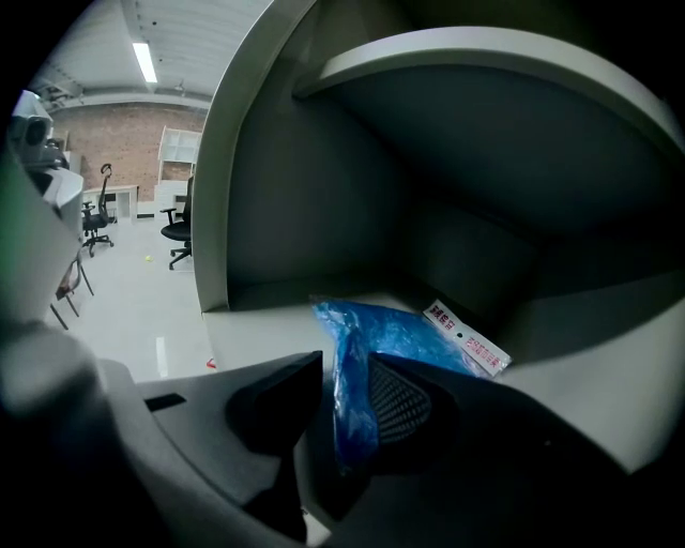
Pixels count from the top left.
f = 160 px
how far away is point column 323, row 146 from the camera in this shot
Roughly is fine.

Looking through the camera, point column 323, row 146 is about 14 cm away.

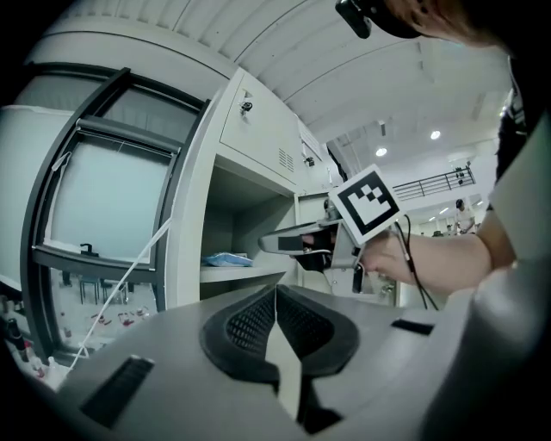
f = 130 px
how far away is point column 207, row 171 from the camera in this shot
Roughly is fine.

Looking through the camera, point column 207, row 171 is about 20 cm away.

